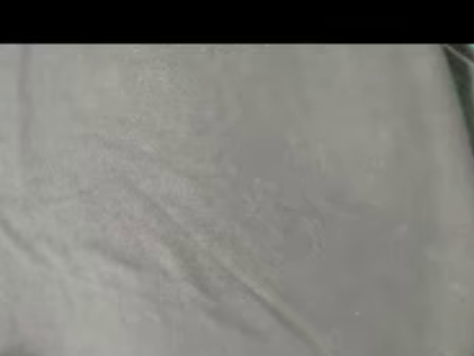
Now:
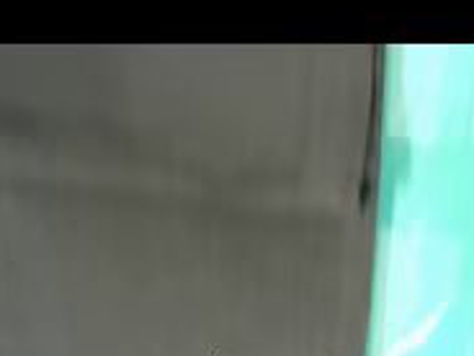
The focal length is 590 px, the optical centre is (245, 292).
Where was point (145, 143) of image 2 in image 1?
[307, 66]
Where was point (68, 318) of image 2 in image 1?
[233, 256]
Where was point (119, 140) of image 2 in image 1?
[284, 69]
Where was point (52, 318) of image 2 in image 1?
[220, 257]
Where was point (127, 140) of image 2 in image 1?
[290, 67]
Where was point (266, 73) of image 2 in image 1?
out of view
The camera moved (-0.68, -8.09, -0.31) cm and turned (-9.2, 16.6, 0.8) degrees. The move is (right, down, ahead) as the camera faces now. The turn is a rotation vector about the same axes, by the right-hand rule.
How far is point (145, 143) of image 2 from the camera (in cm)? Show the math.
Same point in image 1: (307, 66)
Lens distortion: small
Corrected for the turn = (307, 66) rotated by (9.2, -16.6, -0.8) degrees = (128, -55)
Shift in y = -55 − 143 = -198 px
Pixels from centre = -55 − 292 = -347 px
Depth = (focal length × move down − pixels from centre × move ahead) ÷ shift = (590 × (-8.09) − (-347) × (-0.31)) ÷ (-198) = (-4773.1 − 107.57) ÷ (-198) = -4880.67 ÷ (-198) = 24.6 cm
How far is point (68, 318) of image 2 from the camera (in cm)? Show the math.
Same point in image 1: (233, 256)
Lens distortion: small
Corrected for the turn = (233, 256) rotated by (9.2, -16.6, -0.8) degrees = (52, 156)
Shift in y = 156 − 318 = -162 px
Pixels from centre = 156 − 292 = -136 px
Depth = (focal length × move down − pixels from centre × move ahead) ÷ shift = (590 × (-8.09) − (-136) × (-0.31)) ÷ (-162) = (-4773.1 − 42.16) ÷ (-162) = -4815.26 ÷ (-162) = 29.7 cm
